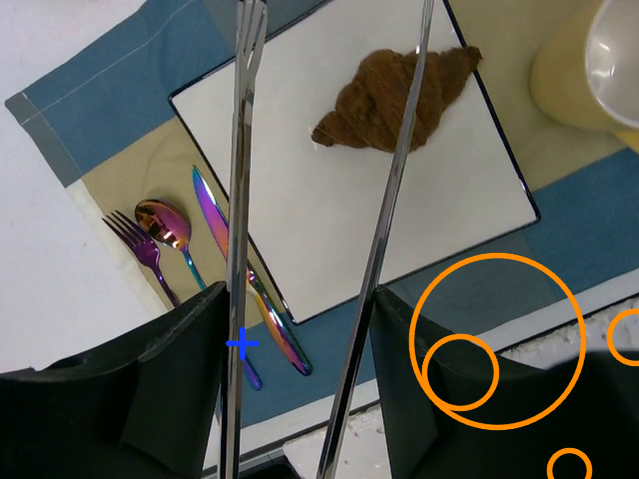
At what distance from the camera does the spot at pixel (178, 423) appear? 0.094m
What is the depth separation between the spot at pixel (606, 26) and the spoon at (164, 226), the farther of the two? 0.090m
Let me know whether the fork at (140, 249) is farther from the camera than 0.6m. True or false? false
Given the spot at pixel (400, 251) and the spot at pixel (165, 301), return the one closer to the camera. the spot at pixel (400, 251)
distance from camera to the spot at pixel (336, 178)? 0.313m
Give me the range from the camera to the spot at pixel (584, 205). 0.303m
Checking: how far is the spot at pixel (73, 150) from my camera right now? 0.343m
